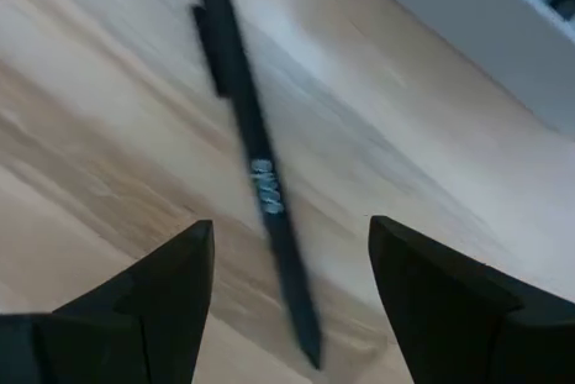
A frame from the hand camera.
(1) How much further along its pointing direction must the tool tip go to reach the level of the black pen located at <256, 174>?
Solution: It's 1.1 inches.
